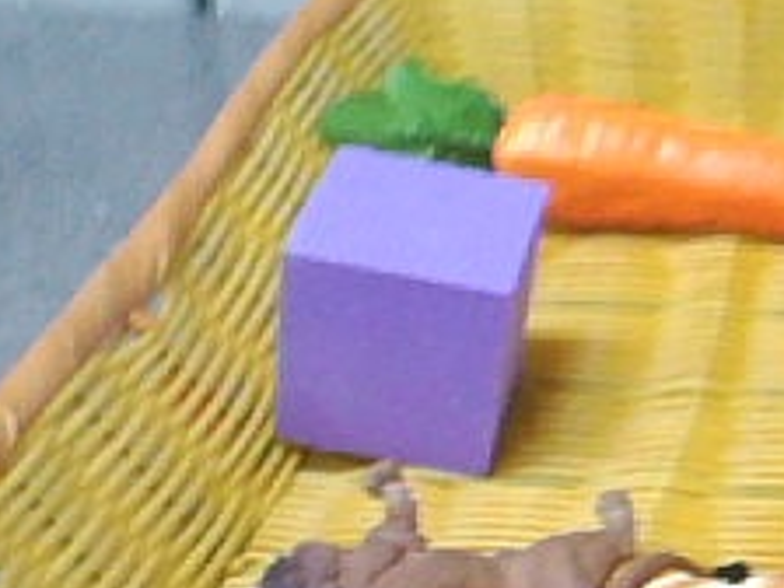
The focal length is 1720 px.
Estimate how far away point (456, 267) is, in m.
0.432
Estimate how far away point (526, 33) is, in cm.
62.0
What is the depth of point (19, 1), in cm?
80.2
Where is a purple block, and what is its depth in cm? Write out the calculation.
Position in the image: (411, 257)
Opposite edges: (284, 288), (522, 327)
Apparent span = sqrt((522 - 284)^2 + (327 - 288)^2) = 241 px
Real span: about 6.1 cm
Distance from the camera = focal length * real span / apparent span = 1720 * 6.1 / 241 = 43.5 cm
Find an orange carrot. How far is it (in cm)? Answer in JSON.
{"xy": [628, 166], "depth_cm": 54.8}
